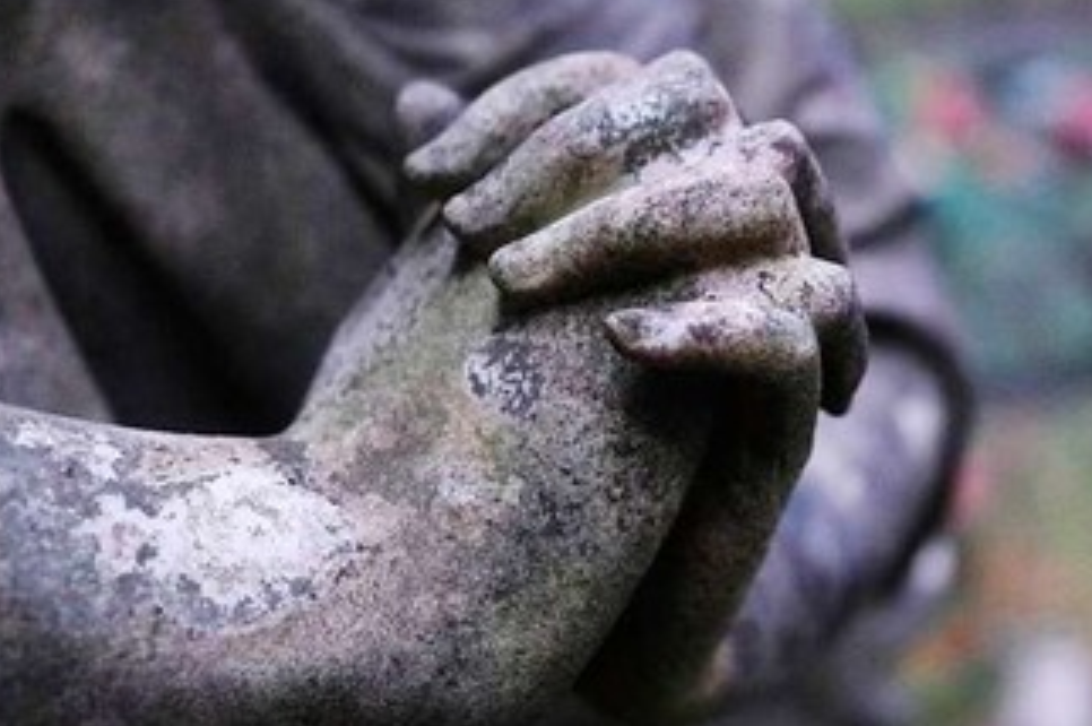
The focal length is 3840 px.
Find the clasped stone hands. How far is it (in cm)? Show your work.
Pixel: (676, 303)
Endpoints: (588, 59), (724, 683)
Size in the image = sqrt((724 - 588)^2 + (683 - 59)^2) = 639 px
Real size: about 17.0 cm
Depth = focal length * real size / size in the image = 3840 * 17.0 / 639 = 102.2 cm
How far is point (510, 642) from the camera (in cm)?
100.6
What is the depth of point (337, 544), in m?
0.990
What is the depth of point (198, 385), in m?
1.189
